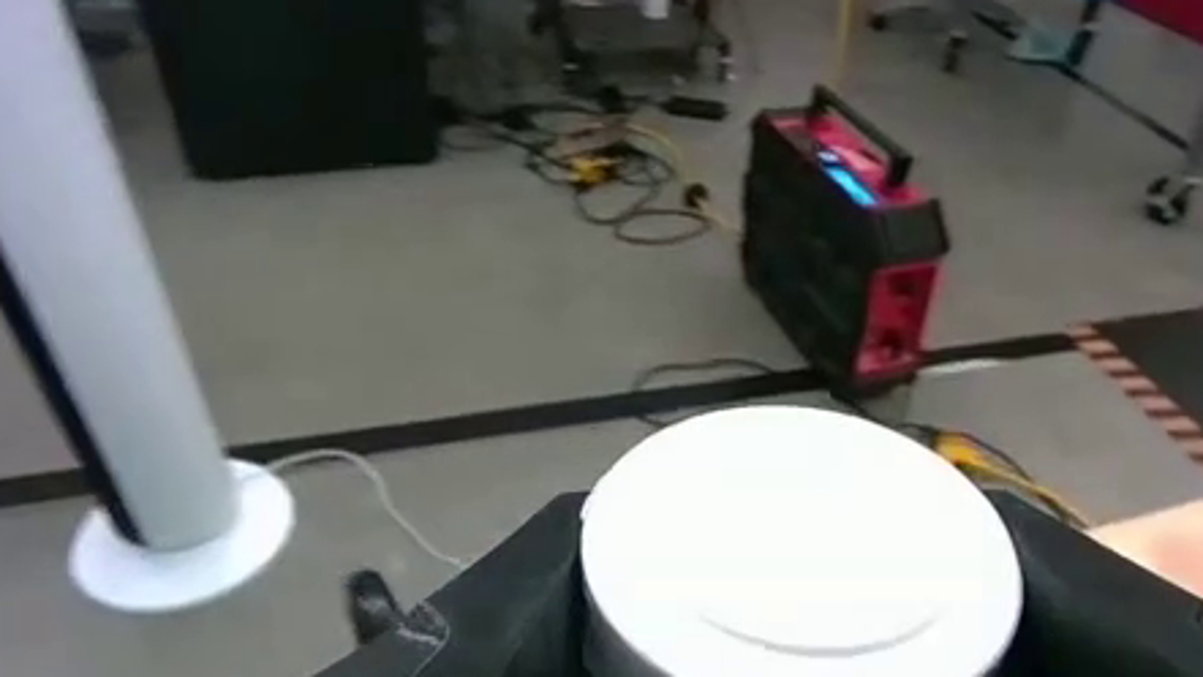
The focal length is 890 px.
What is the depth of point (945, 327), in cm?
194.3
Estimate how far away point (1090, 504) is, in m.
1.540
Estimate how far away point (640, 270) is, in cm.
205.3
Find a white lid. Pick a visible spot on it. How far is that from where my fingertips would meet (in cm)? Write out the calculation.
Where the fingertips would meet: at (803, 541), depth ≈ 10.9 cm
White lid: at (804, 556), depth ≈ 8.7 cm
Ahead = object depth - fingertip depth = 8.7 - 10.9 = -2.2 cm
Right of the fingertips ≈ -0.2 cm
Down from the fingertips ≈ -0.2 cm
Total distance = √(ahead² + right² + down²) = √((-2.2)² + (-0.2)² + (-0.2)²) = 2.2 cm
